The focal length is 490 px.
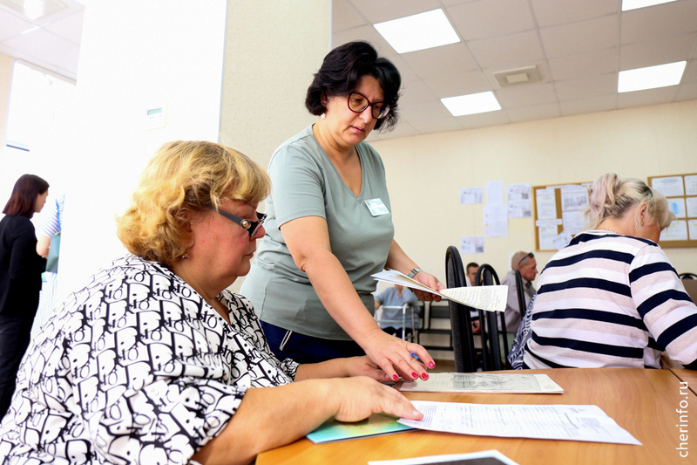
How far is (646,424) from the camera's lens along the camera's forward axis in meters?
0.75

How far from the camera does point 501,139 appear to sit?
626 centimetres

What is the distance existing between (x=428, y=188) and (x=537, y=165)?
1.42 m

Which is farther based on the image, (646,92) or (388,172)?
(388,172)

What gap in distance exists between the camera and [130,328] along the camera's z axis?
0.64m

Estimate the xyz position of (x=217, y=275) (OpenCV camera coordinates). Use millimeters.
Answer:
(-243, 79, 905)

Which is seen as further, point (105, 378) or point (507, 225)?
point (507, 225)

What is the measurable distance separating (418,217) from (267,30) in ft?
15.4

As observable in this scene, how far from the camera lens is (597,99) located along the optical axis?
545 cm

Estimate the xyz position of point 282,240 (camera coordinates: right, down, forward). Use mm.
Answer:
(-175, 21, 1297)

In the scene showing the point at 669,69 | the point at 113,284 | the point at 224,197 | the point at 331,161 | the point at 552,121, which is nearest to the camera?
the point at 113,284

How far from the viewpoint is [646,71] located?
479 cm

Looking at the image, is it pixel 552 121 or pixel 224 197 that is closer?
pixel 224 197

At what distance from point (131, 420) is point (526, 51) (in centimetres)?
461

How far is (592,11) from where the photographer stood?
3.74 meters

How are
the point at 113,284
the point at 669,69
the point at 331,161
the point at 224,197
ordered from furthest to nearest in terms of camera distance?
the point at 669,69 > the point at 331,161 > the point at 224,197 > the point at 113,284

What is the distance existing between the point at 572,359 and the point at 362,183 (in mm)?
780

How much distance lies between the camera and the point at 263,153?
2.17 m

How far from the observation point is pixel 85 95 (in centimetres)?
231

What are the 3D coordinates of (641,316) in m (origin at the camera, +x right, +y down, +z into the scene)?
(0.78, 0.22, 1.29)

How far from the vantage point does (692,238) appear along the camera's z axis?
17.4ft

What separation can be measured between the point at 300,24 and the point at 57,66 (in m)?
3.61

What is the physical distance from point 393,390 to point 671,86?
18.7 feet
